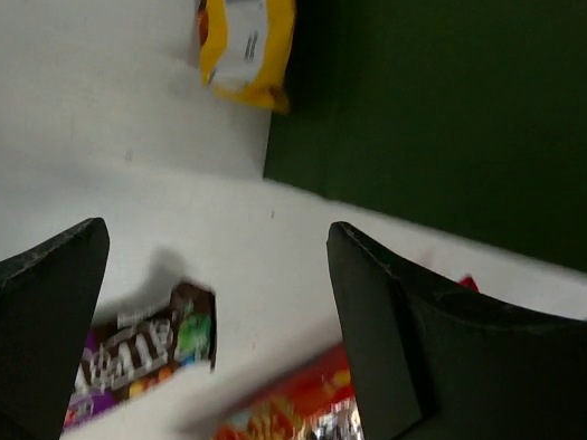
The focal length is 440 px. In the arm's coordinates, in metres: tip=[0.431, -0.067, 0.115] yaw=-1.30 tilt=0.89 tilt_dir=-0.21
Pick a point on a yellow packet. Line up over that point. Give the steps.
Yellow packet: at (247, 5)
Spot straight below the gripper: (132, 194)
Error right in the picture ≈ 0.046 m
Error up in the picture ≈ 0.093 m
Picture right, in the arm's axes = (cos(yaw), sin(yaw)) = (cos(-1.30), sin(-1.30)) = (0.267, -0.964)
Picture up, in the arm's axes = (-sin(yaw), cos(yaw)) = (0.964, 0.267)
Move = error right · picture right + error up · picture up = 0.046 · (0.267, -0.964) + 0.093 · (0.964, 0.267) = (0.102, -0.020) m
Goal = tip + move = (0.431, -0.067) + (0.102, -0.020) = (0.533, -0.087) m
Length of the move = √(0.102² + (-0.020)²) = 0.104 m
Lined up before the move (within 0.02 m)? 0.104 ≥ 0.02, so no
